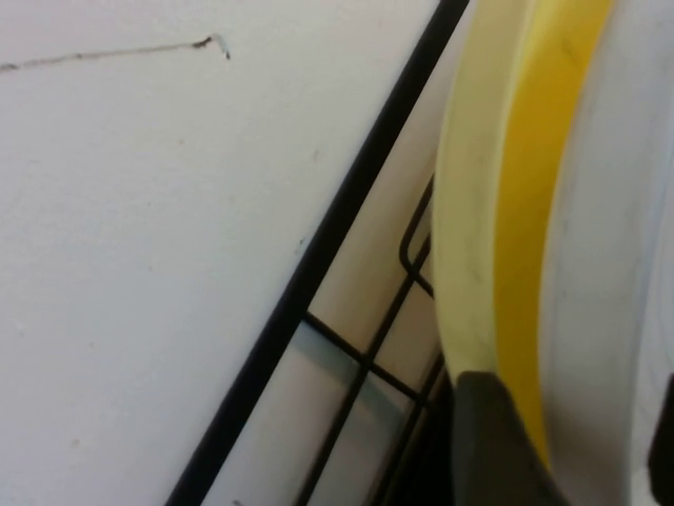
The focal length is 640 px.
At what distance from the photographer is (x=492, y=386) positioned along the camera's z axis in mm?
105

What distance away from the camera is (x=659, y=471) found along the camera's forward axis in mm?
116

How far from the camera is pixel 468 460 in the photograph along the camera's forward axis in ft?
0.275

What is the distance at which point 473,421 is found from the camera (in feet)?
0.308

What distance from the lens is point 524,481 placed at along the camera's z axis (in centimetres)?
7.9

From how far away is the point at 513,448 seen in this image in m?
0.086

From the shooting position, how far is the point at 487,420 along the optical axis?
9.4 cm

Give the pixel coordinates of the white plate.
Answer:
[621, 264]
